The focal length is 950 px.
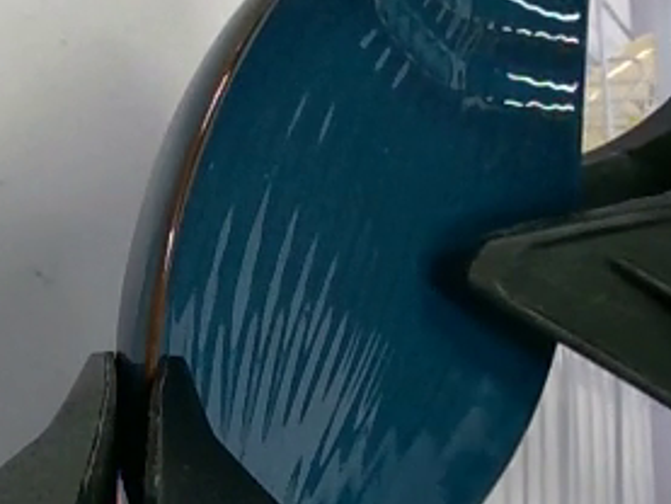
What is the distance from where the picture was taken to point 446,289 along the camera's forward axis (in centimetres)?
21.2

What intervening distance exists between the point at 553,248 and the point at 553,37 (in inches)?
1.82

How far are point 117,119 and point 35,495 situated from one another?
0.235m

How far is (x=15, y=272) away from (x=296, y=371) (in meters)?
0.120

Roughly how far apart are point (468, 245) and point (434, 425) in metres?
0.040

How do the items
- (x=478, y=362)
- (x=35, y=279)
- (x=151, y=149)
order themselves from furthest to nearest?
(x=151, y=149) → (x=35, y=279) → (x=478, y=362)

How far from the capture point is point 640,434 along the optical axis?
80.4 centimetres

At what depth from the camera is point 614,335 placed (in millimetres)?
230

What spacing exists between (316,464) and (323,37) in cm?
8.1

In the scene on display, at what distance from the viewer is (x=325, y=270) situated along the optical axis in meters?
0.181

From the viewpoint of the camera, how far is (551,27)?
0.213 meters

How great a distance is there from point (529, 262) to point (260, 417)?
7.9cm

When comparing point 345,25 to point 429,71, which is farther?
point 429,71

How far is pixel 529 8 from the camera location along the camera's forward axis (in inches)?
8.16

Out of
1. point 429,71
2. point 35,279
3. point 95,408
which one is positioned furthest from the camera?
point 35,279

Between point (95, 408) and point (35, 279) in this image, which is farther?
point (35, 279)

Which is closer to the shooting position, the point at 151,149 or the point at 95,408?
the point at 95,408

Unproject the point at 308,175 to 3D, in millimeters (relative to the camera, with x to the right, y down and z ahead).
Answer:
(-5, -14, 172)

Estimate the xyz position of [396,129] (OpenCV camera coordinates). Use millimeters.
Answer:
(11, -24, 189)

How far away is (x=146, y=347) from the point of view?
133 mm

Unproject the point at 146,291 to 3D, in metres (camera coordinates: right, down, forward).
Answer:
(-0.027, 0.006, 0.134)

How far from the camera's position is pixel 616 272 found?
229 millimetres

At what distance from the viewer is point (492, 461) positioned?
0.233 meters
